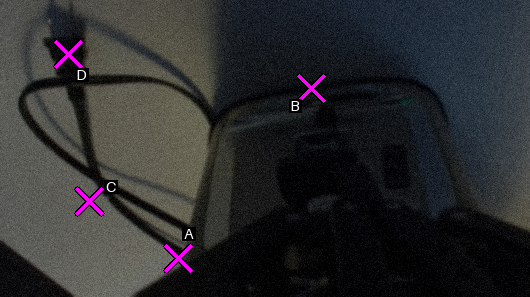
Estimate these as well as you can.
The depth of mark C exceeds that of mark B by 10.0 centimeters.
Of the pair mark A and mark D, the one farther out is mark A.
